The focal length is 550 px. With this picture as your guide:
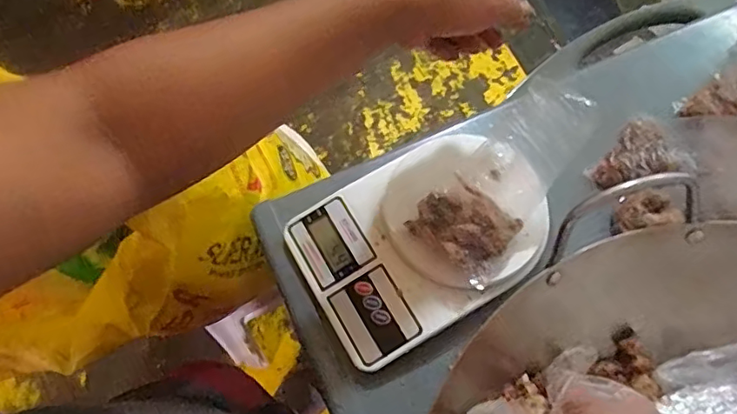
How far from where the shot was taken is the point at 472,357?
39.2 centimetres

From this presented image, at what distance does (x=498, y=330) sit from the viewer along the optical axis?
39.1cm

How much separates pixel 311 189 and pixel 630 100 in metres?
0.355

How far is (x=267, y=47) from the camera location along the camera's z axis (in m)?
0.320

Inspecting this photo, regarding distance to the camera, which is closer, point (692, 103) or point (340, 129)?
point (692, 103)

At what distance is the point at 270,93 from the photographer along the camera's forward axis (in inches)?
12.97

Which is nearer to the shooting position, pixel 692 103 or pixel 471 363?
pixel 471 363

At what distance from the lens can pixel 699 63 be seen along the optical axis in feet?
1.924

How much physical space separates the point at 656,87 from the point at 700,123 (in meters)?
0.116

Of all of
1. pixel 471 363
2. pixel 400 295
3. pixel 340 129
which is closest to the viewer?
pixel 471 363

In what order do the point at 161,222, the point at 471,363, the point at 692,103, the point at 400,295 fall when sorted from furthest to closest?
the point at 692,103, the point at 400,295, the point at 471,363, the point at 161,222

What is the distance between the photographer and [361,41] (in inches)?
13.58

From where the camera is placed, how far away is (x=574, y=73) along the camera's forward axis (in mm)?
583

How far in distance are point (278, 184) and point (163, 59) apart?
345mm

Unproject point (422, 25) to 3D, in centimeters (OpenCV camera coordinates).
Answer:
(3.5, -11.6, 35.4)

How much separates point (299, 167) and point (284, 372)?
697mm

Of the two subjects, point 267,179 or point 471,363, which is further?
point 267,179

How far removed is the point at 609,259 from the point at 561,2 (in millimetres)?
1686

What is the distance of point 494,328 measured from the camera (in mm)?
391

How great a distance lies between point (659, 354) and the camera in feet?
1.422

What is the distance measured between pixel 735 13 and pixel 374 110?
0.982 metres

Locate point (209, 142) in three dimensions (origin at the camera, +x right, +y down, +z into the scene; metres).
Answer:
(-0.090, -0.036, 0.312)

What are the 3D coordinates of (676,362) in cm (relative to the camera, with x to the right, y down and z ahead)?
(22.8, 11.5, 41.1)
